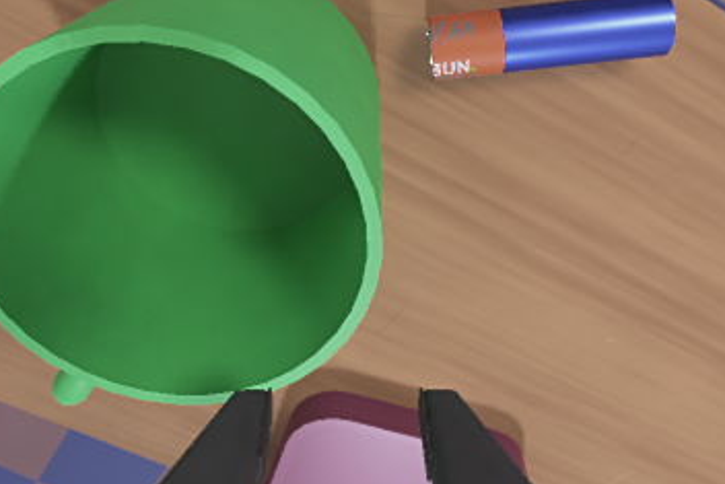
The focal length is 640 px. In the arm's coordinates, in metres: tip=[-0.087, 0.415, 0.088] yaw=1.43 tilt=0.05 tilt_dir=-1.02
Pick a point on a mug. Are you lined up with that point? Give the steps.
Mug: at (176, 188)
Where the gripper would land: (357, 187)
Error right in the picture ≈ -0.060 m
Error up in the picture ≈ 0.001 m
Picture right, in the arm's axes = (cos(yaw), sin(yaw)) = (cos(1.43), sin(1.43)) = (0.140, 0.990)
Picture up, in the arm's axes = (-sin(yaw), cos(yaw)) = (-0.990, 0.140)
Move = error right × picture right + error up × picture up = -0.060 × (0.140, 0.990) + 0.001 × (-0.990, 0.140) = (-0.009, -0.059) m
New position = tip + move = (-0.087, 0.415) + (-0.009, -0.059) = (-0.096, 0.356) m
Length of the move = √((-0.009)² + (-0.059)²) = 0.060 m
Lined up (within 0.02 m)? 0.060 ≥ 0.02, so no
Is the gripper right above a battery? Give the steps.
Battery: at (550, 33)
Where the gripper would land: (357, 187)
Error right in the picture ≈ 0.051 m
Error up in the picture ≈ 0.058 m
Picture right, in the arm's axes = (cos(yaw), sin(yaw)) = (cos(1.43), sin(1.43)) = (0.140, 0.990)
Picture up, in the arm's axes = (-sin(yaw), cos(yaw)) = (-0.990, 0.140)
Move = error right × picture right + error up × picture up = 0.051 × (0.140, 0.990) + 0.058 × (-0.990, 0.140) = (-0.050, 0.059) m
New position = tip + move = (-0.087, 0.415) + (-0.050, 0.059) = (-0.137, 0.474) m
Length of the move = √((-0.050)² + 0.059²) = 0.077 m
Lined up (within 0.02 m)? 0.077 ≥ 0.02, so no
